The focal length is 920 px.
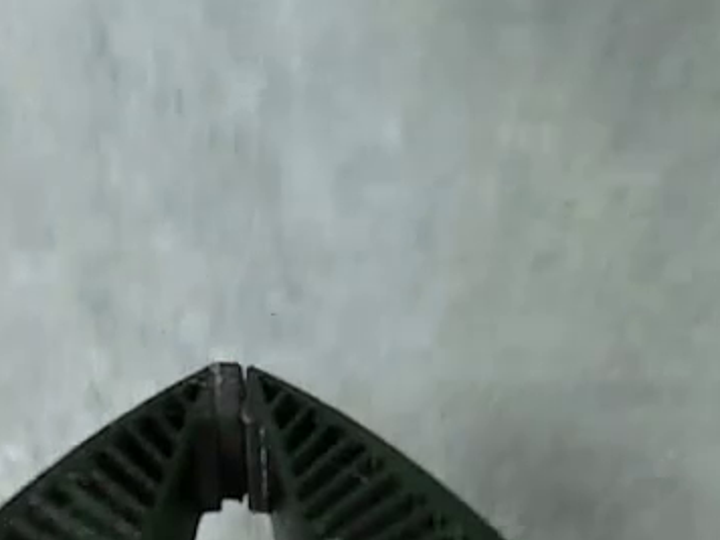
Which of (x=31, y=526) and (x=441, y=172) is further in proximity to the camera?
(x=441, y=172)

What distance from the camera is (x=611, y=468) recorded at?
0.263m

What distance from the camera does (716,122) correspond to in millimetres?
248

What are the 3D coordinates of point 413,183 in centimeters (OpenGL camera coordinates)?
(1.4, 2.3, -24.4)

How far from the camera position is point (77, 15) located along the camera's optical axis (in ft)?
0.750

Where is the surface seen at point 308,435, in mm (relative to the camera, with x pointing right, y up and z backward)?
(-7, -21, -119)

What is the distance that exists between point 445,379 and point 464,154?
6.1 cm

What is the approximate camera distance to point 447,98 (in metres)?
0.241

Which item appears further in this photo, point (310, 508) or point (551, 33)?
point (551, 33)

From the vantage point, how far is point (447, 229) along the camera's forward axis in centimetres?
24.7

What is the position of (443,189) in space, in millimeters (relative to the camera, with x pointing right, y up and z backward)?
(22, 21, -245)

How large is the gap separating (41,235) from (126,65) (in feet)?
0.166

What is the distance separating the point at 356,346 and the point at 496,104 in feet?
0.244

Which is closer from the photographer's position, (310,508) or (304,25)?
(310,508)

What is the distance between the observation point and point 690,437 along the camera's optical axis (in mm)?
263

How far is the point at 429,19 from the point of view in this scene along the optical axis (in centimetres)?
23.7

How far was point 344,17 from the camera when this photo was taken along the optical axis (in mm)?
235

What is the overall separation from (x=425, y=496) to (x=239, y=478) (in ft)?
0.102

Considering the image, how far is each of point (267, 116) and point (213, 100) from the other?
0.049 ft

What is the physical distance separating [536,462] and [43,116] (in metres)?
0.163

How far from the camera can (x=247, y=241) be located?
0.801ft
